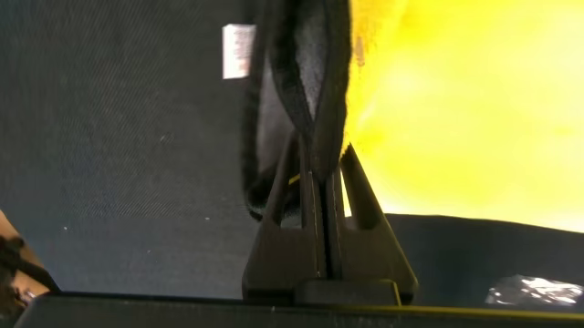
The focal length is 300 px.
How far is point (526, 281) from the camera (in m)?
0.213
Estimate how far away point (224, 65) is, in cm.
16.7
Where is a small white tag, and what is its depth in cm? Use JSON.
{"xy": [239, 50], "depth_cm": 16.2}
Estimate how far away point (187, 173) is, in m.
0.204
